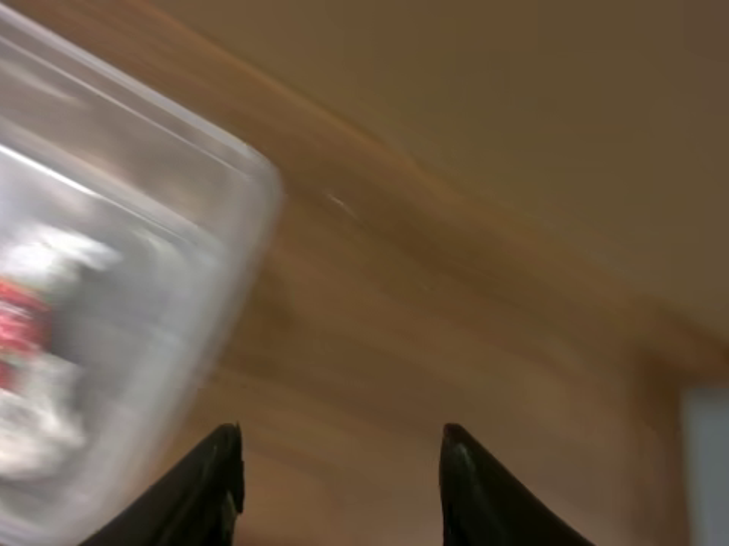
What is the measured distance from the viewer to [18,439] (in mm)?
234

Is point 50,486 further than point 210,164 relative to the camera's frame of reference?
No

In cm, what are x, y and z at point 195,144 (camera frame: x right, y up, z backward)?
(-12.3, 9.3, -35.2)

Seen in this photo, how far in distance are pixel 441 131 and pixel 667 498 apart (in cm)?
36.9

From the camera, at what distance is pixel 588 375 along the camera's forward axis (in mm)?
444

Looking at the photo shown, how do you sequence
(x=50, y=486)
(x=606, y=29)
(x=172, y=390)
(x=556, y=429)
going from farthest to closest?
(x=556, y=429) → (x=606, y=29) → (x=172, y=390) → (x=50, y=486)

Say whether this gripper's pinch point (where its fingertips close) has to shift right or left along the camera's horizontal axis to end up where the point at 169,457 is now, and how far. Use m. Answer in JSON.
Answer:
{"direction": "left", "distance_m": 0.104}

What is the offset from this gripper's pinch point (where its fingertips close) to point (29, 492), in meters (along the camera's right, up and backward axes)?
(-0.156, -0.072, -0.132)

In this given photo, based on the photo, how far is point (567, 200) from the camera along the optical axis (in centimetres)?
44.6

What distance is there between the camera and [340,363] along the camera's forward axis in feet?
1.11

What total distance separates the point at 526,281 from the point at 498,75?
0.18m

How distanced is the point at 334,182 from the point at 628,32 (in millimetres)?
224

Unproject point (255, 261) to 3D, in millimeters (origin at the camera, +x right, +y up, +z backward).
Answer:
(-76, 8, -340)

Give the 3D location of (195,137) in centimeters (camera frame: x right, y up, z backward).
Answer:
(-12.4, 10.0, -35.6)

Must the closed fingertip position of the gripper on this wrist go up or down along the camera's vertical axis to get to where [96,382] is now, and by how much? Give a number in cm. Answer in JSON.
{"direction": "down", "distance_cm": 2.6}

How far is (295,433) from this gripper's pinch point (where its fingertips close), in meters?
0.22

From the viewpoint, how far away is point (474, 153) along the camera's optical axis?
430mm

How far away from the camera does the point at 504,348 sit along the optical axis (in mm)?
412

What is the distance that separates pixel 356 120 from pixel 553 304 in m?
0.24

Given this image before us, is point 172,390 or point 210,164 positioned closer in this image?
point 172,390

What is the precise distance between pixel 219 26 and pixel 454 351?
321mm

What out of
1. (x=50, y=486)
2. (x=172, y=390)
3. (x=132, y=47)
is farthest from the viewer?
(x=132, y=47)

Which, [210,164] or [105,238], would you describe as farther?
[210,164]

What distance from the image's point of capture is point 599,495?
1.298ft

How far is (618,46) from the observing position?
1.073 feet

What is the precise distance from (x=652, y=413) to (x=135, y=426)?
441mm

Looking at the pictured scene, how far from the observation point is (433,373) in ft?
1.21
